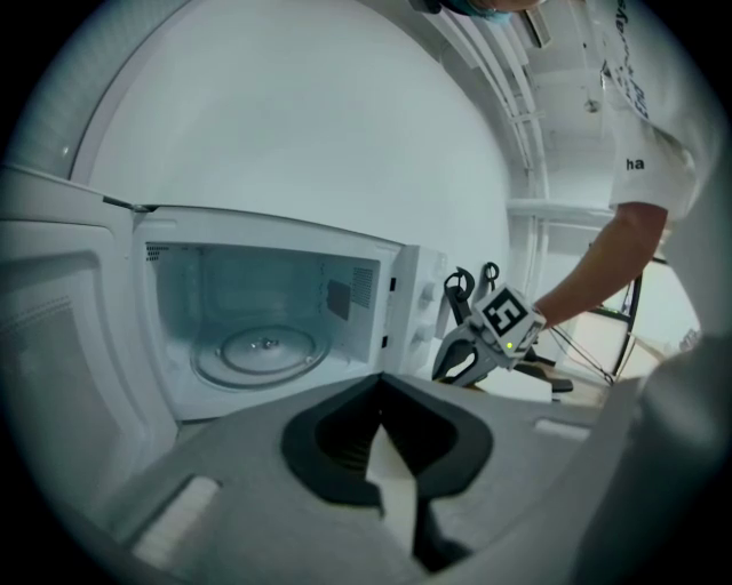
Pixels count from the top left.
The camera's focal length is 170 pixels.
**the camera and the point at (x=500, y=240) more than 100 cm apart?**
yes

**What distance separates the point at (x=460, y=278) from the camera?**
97.5 cm from the camera.

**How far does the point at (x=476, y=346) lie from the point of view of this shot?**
The camera is 24.0 cm from the point at (x=476, y=346).

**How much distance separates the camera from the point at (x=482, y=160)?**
The point at (x=482, y=160) sits about 119.6 cm away.

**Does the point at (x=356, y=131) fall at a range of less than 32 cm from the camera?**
no

